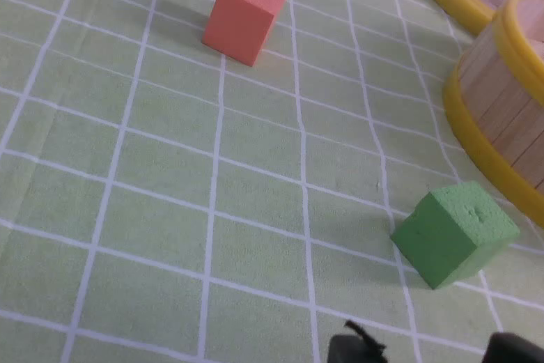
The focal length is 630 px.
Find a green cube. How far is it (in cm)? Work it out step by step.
Pixel: (456, 228)
Edge pixels: (413, 267), (492, 198)
Span in the image = sqrt((492 - 413)**2 + (267 - 198)**2) = 105 px
Physical span ~ 4.9 cm
Distance = focal length * physical span / span in the image = 630 * 4.9 / 105 = 29.4 cm
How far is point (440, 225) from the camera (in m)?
0.290
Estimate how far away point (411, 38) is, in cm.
48.3
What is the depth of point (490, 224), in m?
0.290
